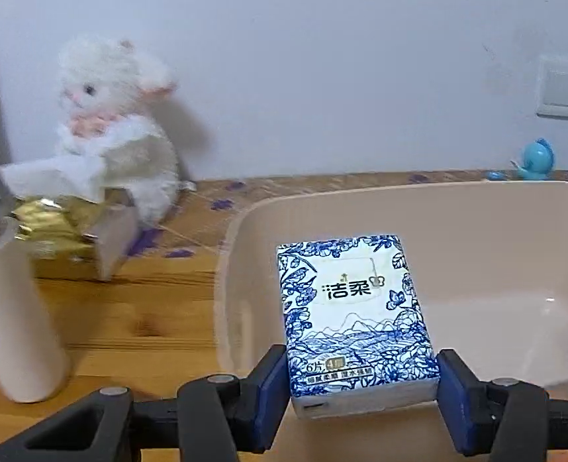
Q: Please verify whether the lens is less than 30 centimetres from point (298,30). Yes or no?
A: no
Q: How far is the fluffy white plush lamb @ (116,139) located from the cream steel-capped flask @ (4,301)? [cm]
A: 26.9
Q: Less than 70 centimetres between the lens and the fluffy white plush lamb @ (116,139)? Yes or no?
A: yes
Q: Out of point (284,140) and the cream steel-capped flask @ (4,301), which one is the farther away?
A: point (284,140)
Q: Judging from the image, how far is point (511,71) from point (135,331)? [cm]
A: 58.3
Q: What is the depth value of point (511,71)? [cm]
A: 61.7
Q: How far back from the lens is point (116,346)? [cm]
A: 41.1
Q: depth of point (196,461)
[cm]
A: 7.3
